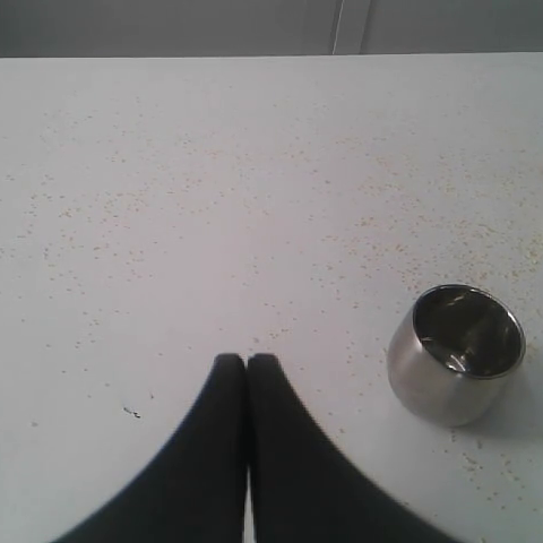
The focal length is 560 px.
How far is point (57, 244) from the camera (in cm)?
47.0
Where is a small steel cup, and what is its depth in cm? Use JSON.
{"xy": [456, 351], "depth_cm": 39.1}
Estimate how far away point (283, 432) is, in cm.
8.4
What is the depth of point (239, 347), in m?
0.41
